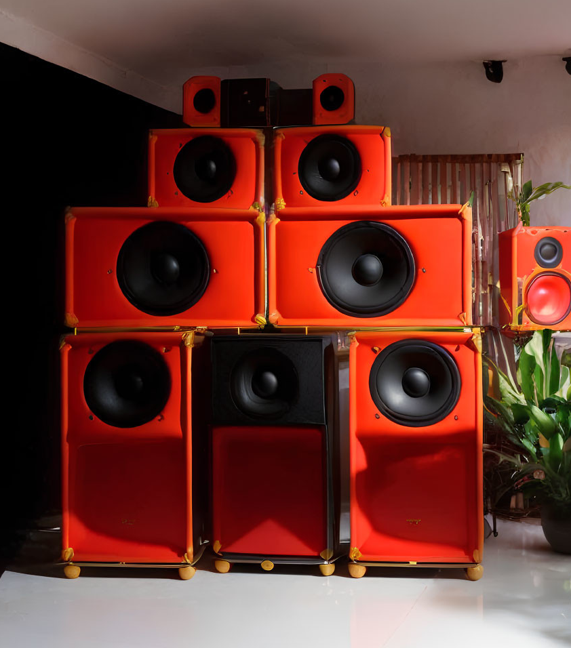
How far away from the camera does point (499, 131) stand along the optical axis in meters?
3.23

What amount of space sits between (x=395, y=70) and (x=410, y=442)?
6.51 ft

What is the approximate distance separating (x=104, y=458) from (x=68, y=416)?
0.50 ft

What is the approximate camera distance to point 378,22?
2756 mm

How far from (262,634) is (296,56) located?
2420 mm

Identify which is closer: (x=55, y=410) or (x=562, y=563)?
(x=562, y=563)

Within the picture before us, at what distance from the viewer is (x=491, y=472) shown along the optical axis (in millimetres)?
2532

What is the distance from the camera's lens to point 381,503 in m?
1.95

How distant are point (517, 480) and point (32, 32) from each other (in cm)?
230

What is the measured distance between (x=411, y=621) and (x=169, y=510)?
71cm

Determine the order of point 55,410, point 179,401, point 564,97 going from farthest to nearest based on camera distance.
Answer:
point 564,97 → point 55,410 → point 179,401

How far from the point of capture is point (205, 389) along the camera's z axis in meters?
2.13

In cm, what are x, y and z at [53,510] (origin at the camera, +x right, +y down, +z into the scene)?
(-82, 66, 249)

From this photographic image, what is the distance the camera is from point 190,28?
2.77 meters

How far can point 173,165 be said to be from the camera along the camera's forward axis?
2081 millimetres

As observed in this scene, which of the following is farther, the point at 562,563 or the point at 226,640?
the point at 562,563

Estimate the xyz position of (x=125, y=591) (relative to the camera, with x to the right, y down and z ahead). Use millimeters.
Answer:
(-427, 712, 1866)

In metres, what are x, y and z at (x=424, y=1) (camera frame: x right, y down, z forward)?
(0.50, -1.16, 2.56)

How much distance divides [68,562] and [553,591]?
51.4 inches

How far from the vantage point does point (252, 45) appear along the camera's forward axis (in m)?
2.97

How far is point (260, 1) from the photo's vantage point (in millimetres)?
2550

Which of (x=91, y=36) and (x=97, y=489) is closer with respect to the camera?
(x=97, y=489)

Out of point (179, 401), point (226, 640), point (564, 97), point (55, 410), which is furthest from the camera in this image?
point (564, 97)
